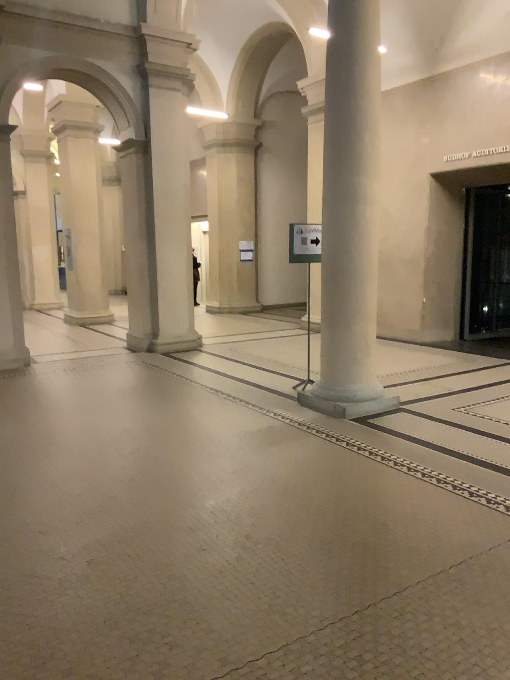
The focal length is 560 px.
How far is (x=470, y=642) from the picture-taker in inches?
86.9

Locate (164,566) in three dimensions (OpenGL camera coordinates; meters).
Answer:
(-0.43, -1.13, -2.73)

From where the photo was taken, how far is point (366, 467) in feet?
12.9

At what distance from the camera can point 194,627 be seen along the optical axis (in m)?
2.31

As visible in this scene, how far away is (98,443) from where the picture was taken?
14.4ft

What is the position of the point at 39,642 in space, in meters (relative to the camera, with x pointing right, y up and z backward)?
(-0.85, -1.23, -2.23)

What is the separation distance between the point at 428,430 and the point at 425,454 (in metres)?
0.55

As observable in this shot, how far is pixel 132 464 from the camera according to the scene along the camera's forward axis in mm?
4000

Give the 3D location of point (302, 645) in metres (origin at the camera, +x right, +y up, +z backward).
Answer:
(0.19, -1.22, -2.19)

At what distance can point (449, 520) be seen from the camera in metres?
3.16

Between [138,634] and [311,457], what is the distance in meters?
2.11

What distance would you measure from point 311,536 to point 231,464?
44.3 inches

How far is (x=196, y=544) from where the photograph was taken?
293cm

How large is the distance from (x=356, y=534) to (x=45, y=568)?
1584 millimetres

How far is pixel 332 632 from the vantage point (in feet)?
7.45

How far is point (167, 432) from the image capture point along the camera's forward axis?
15.3 ft
